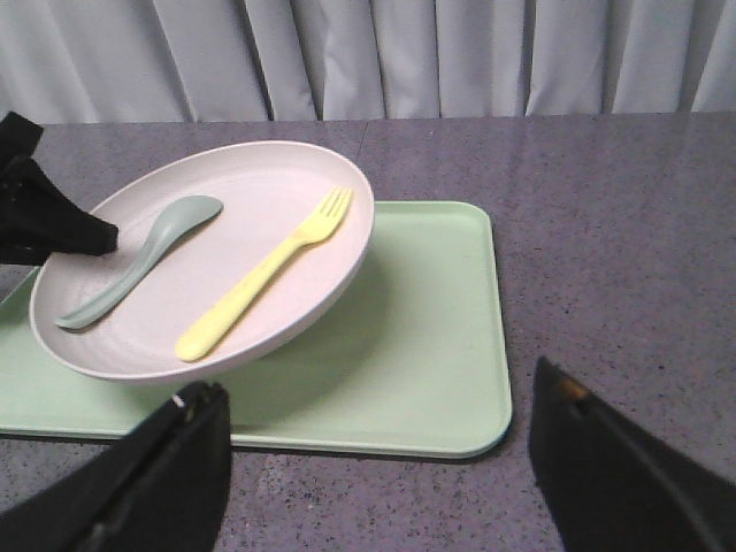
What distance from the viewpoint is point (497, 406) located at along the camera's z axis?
33.7 cm

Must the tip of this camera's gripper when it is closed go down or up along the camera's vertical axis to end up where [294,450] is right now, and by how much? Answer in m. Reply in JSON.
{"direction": "down", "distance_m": 0.076}

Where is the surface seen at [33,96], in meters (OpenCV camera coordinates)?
(-0.442, -0.223, 0.765)

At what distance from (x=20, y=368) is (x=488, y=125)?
53.0 cm

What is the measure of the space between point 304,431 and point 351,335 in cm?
8.3

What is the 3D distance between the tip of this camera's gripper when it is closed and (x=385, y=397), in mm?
239

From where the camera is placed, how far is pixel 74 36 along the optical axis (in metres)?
0.706

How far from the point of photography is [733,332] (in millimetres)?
380

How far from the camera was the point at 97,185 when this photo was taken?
0.612m

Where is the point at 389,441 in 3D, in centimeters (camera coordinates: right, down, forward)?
(1.4, 10.2, 32.4)

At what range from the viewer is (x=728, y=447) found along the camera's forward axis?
31.1 cm

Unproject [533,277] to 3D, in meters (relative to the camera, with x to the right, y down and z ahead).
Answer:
(0.130, 0.012, 0.439)

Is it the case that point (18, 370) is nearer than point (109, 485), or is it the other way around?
point (109, 485)

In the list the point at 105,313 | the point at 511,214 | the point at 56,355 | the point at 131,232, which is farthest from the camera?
the point at 511,214

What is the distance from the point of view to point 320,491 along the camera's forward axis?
1.000ft

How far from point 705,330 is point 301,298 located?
270mm

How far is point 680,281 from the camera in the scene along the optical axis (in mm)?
425

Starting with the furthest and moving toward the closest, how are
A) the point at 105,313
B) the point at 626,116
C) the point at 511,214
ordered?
the point at 626,116 → the point at 511,214 → the point at 105,313

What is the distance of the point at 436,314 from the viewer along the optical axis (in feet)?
1.338

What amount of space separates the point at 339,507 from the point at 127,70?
25.06 inches

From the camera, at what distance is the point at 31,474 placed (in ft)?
1.071

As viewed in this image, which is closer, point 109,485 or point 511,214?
point 109,485

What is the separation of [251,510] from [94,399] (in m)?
0.137

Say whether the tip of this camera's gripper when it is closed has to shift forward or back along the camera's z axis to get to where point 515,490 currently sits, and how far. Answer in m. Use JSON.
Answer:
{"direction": "forward", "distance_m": 0.182}

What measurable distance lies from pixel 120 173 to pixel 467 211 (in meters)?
0.388

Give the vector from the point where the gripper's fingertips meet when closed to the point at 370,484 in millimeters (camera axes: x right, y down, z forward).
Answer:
(1, 87, 189)
